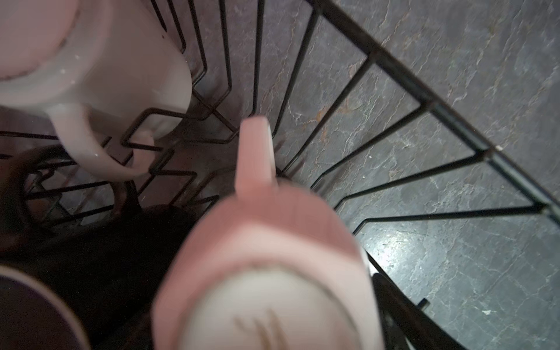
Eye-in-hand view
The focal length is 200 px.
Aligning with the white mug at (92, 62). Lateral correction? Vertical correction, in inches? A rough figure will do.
left: 3 / up: 4
